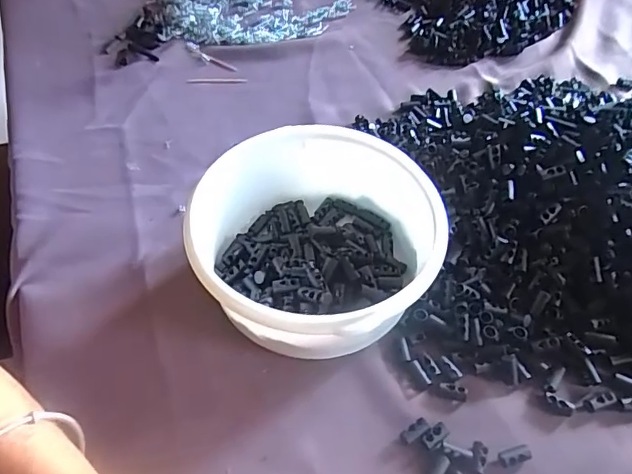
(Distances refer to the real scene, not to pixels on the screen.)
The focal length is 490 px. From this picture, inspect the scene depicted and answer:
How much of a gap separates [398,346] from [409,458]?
7.0 centimetres

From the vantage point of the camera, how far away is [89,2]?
1.963 ft

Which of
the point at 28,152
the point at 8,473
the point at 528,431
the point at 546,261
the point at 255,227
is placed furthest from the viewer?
the point at 28,152

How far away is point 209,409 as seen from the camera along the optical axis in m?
0.313

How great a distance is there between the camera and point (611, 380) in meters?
0.326

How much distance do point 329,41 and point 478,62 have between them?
0.165 m

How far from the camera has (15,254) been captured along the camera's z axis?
381 mm

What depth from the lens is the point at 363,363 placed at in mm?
332

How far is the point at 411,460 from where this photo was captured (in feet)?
0.975

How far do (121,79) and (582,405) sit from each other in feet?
1.646

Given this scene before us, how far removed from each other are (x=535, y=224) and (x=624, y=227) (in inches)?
2.30

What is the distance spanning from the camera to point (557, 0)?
58.5 cm

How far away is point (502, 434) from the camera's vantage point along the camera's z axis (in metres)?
0.306

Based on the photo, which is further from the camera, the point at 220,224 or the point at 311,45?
the point at 311,45

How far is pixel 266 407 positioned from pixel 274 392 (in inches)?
0.41

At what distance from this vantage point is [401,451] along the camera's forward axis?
0.301 m

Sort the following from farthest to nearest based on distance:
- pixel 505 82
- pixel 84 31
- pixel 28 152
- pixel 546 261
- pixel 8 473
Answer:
pixel 84 31 > pixel 505 82 > pixel 28 152 > pixel 546 261 > pixel 8 473

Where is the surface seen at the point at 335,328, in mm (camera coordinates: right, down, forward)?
(11, 50, 271)

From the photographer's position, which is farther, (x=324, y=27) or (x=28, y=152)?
(x=324, y=27)

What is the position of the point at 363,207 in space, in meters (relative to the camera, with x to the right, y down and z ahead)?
(0.039, -0.024, 0.400)

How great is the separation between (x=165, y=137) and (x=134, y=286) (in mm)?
165

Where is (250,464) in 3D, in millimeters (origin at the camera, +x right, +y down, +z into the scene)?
(-39, 136, 294)

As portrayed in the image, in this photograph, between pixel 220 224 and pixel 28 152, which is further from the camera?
pixel 28 152
